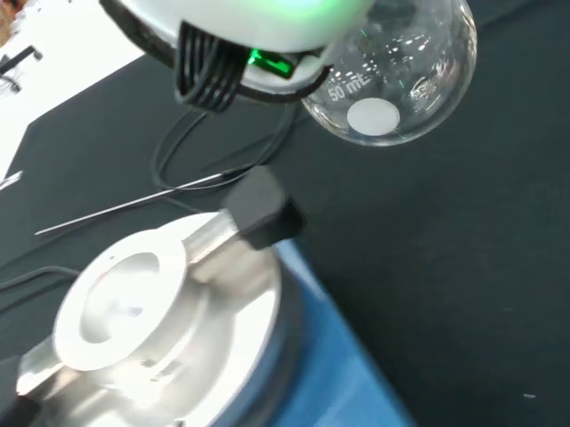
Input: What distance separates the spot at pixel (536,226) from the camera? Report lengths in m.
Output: 0.317 m
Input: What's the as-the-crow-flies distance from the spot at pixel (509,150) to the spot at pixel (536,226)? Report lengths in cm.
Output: 6.6 cm
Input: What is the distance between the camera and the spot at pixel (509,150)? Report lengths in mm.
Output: 362 mm
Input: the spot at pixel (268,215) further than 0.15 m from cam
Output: Yep
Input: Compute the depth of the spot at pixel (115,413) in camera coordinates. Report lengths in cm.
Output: 25.2 cm
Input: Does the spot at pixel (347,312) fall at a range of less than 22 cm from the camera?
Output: Nope
